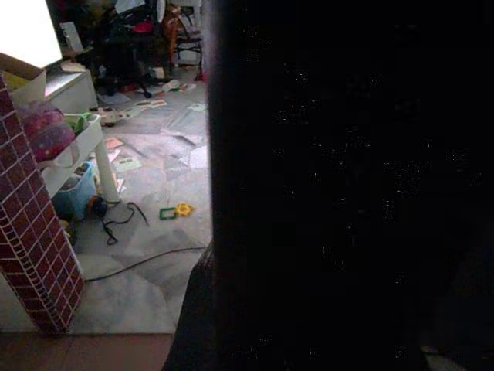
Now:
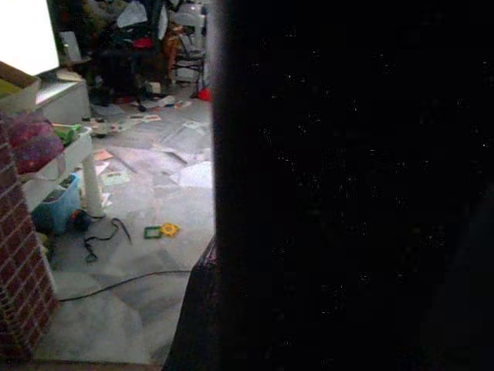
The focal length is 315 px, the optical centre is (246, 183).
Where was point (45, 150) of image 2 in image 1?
[59, 138]
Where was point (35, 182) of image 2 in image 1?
[52, 169]
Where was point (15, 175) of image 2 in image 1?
[33, 162]
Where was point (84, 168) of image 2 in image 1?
[97, 155]
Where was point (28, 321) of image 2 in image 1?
[60, 299]
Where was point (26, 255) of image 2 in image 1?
[51, 238]
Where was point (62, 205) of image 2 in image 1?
[79, 192]
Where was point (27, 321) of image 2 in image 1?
[58, 299]
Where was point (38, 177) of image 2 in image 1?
[55, 164]
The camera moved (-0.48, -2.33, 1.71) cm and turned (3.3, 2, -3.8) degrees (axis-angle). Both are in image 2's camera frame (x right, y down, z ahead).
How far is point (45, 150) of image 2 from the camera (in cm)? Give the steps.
In image 1: (59, 138)
Lens distortion: small
Corrected for the turn = (59, 138) rotated by (-3.3, -2, 3.8) degrees = (48, 143)
Shift in y = 143 - 150 = -7 px, too small to triangulate
Estimated depth: about 92.6 cm
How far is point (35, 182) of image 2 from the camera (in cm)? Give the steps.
In image 1: (52, 169)
Lens distortion: small
Corrected for the turn = (52, 169) rotated by (-3.3, -2, 3.8) degrees = (38, 174)
Shift in y = 174 - 182 = -8 px, too small to triangulate
Estimated depth: about 88.5 cm
